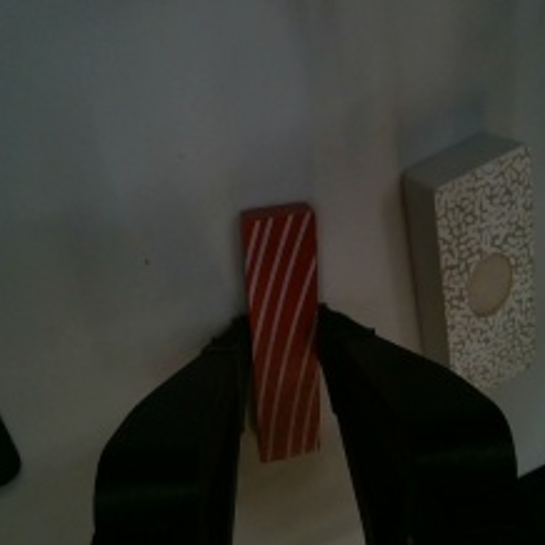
1. What is the distance between the camera and point (413,111)? I need it in cm.
12.7 centimeters.
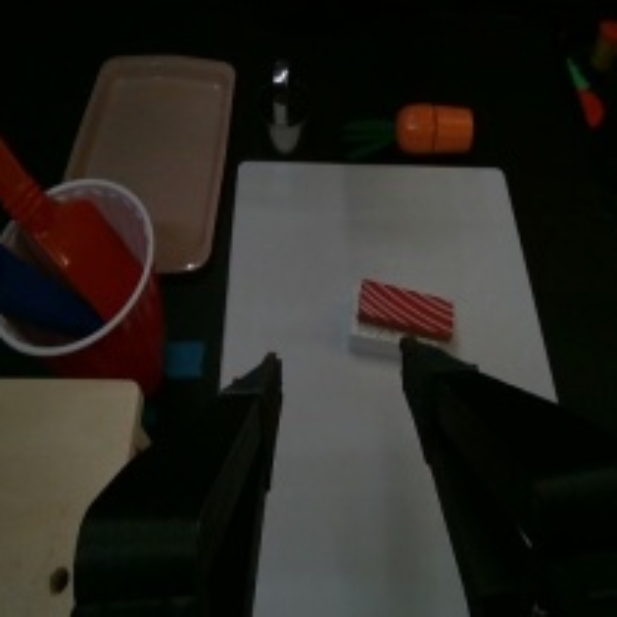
2. What is the distance between the camera and point (403,142)? I need it in cm.
43.4 centimeters.
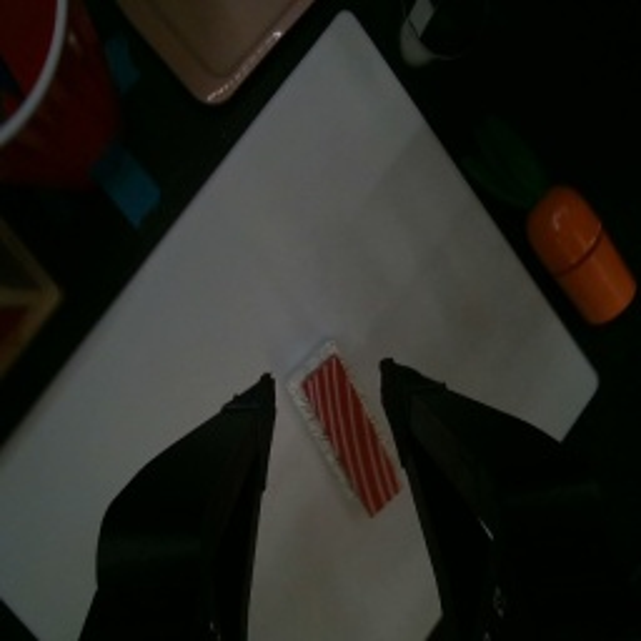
3. What is the distance between the camera and point (404,517)? I need it in cm.
26.2 centimeters.
